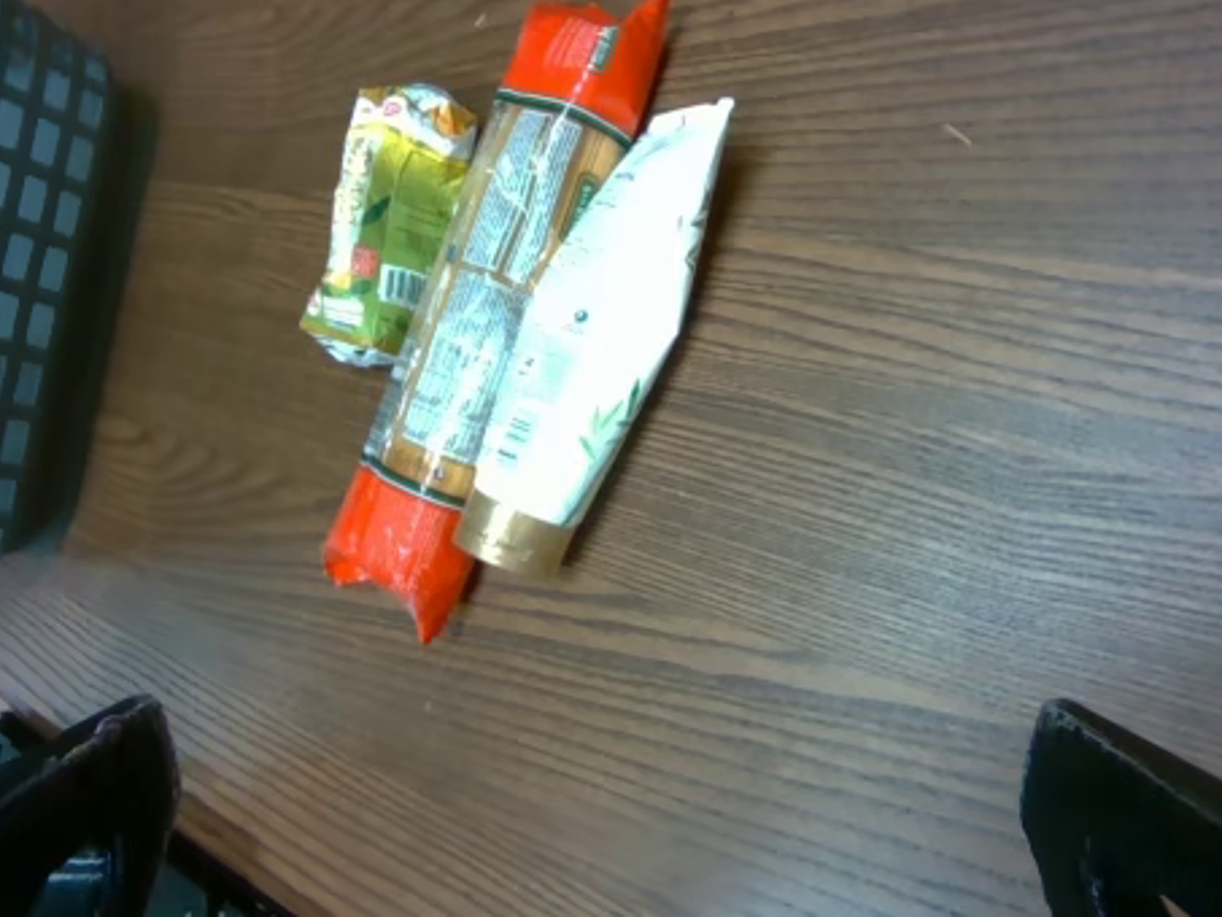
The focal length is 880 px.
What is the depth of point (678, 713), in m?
0.358
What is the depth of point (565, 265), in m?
0.381
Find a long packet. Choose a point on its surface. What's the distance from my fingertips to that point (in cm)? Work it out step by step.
Where the fingertips would meet: pixel (594, 748), depth ≈ 9.5 cm
Long packet: pixel (578, 84), depth ≈ 38.5 cm
Ahead = object depth - fingertip depth = 38.5 - 9.5 = 29.0 cm
Right of the fingertips ≈ -0.8 cm
Down from the fingertips ≈ -18.6 cm
Total distance = √(ahead² + right² + down²) = √(29.0² + (-0.8)² + (-18.6)²) = 34.5 cm
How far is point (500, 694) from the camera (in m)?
0.399
